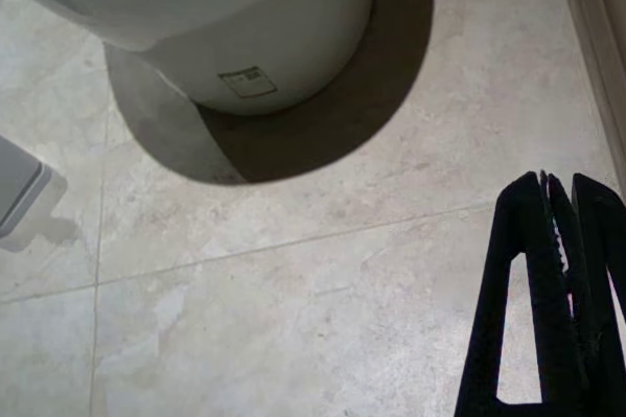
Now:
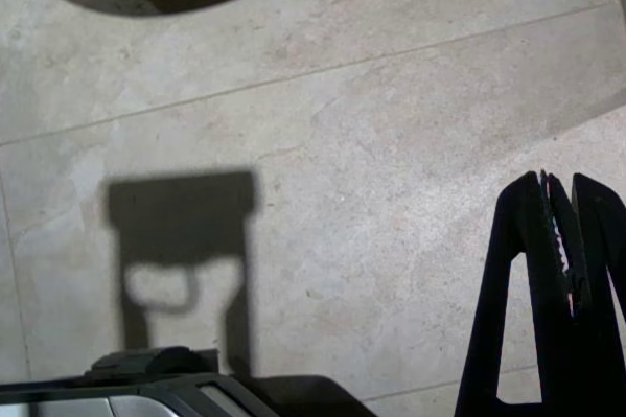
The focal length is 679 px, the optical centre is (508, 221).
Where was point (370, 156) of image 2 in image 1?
[408, 295]
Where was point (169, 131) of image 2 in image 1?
[243, 273]
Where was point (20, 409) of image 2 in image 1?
out of view
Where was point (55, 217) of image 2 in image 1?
[135, 344]
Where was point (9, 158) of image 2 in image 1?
[106, 294]
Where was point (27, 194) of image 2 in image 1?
[115, 324]
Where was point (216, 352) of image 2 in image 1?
out of view
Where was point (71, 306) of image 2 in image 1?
out of view
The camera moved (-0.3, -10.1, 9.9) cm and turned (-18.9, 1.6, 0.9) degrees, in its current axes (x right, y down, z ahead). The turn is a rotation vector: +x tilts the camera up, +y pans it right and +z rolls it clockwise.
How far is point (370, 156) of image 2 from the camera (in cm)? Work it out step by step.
In image 1: (408, 295)
Lens distortion: small
With the camera's turn undone = (408, 295) rotated by (18.9, -1.6, -0.9) degrees = (386, 70)
Shift in y = 70 - 156 = -86 px
Pixels from centre = 70 - 221 = -151 px
Depth = (focal length * move down - pixels from centre * move ahead) / shift = (679 * (-10.1) - (-151) * 9.9) / (-86) = (-6857.9 - (-1494.9)) / (-86) = -5363 / (-86) = 62.4 cm
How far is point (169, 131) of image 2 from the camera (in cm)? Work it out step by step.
In image 1: (243, 273)
Lens distortion: small
With the camera's turn undone = (243, 273) rotated by (18.9, -1.6, -0.9) degrees = (212, 49)
Shift in y = 49 - 131 = -82 px
Pixels from centre = 49 - 221 = -172 px
Depth = (focal length * move down - pixels from centre * move ahead) / shift = (679 * (-10.1) - (-172) * 9.9) / (-82) = (-6857.9 - (-1702.8)) / (-82) = -5155.1 / (-82) = 62.9 cm
